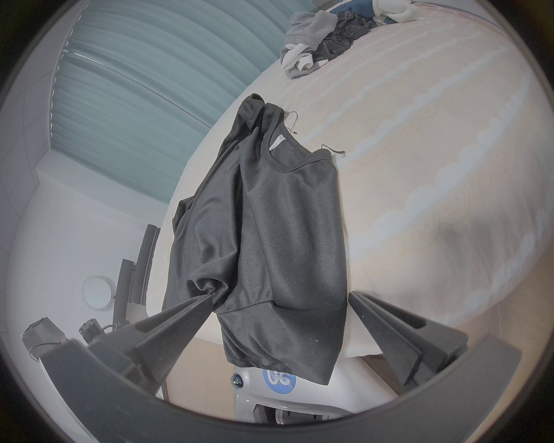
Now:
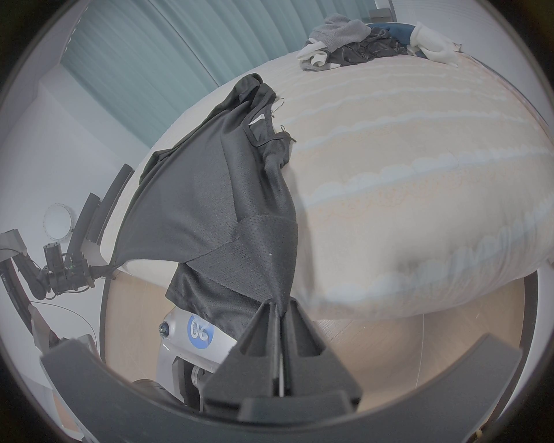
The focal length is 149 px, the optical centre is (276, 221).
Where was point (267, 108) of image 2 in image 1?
[281, 128]
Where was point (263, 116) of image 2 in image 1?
[282, 137]
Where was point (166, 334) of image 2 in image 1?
[240, 385]
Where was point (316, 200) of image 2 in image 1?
[412, 214]
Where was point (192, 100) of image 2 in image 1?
[191, 148]
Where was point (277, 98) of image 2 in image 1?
[286, 113]
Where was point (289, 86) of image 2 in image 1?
[290, 98]
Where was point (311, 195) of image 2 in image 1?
[403, 210]
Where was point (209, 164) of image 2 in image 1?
[247, 206]
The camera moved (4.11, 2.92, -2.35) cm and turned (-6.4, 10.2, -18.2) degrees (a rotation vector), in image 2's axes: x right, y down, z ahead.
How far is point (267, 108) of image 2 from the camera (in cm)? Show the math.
In image 1: (281, 128)
Lens distortion: too large to triangulate
Estimated depth ≈ 23.8 cm
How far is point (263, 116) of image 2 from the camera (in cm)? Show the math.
In image 1: (282, 137)
Lens distortion: too large to triangulate
Estimated depth ≈ 22.3 cm
